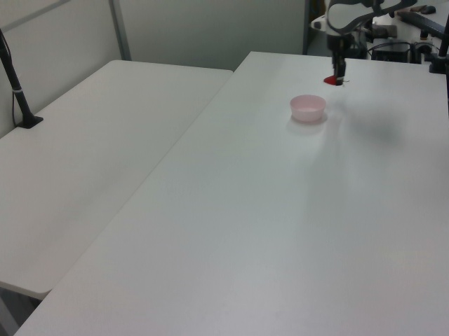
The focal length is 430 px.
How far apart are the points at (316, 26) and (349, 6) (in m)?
0.232
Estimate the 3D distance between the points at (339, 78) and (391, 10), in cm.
36.4
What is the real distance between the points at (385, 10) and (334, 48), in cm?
27.6
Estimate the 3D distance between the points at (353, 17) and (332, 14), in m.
0.060
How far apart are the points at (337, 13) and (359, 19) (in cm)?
6.2
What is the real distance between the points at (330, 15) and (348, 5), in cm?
5.9
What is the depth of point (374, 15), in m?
1.082
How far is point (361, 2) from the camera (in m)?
1.086
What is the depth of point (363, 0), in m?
1.080
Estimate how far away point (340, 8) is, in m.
1.127
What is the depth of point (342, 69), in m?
1.347
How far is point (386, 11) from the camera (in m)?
1.058
